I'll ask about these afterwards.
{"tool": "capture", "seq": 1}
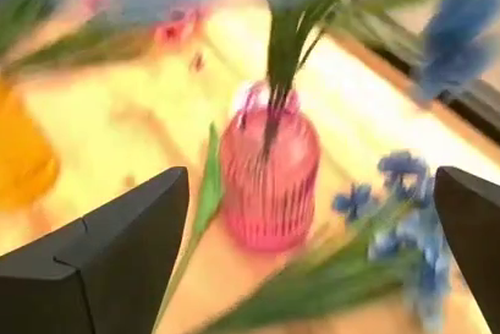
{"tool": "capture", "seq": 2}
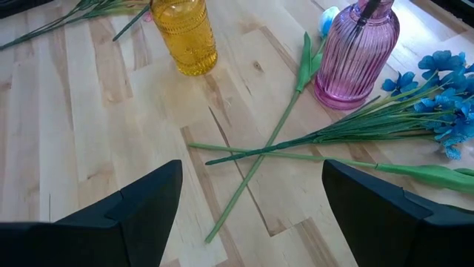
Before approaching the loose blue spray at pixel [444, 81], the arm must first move twenty-one centimetres right and two centimetres up.
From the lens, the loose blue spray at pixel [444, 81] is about twenty-six centimetres away.
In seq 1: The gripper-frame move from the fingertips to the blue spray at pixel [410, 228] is seven centimetres right, ten centimetres down and twelve centimetres forward.
